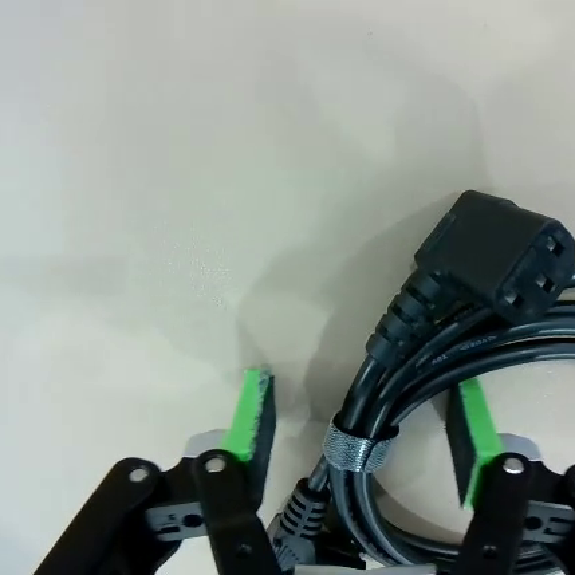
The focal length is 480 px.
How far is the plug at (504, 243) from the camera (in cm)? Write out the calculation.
Physical size ≈ 2.2 cm
Edge pixels: (474, 301), (523, 209)
Apparent size = sqrt((523 - 474)^2 + (301 - 209)^2) = 104 px
Depth = focal length * physical size / apparent size = 480 * 2.2 / 104 = 10.2 cm
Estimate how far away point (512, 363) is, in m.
0.13
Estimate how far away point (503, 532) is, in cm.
7.5
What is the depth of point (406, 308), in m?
0.12
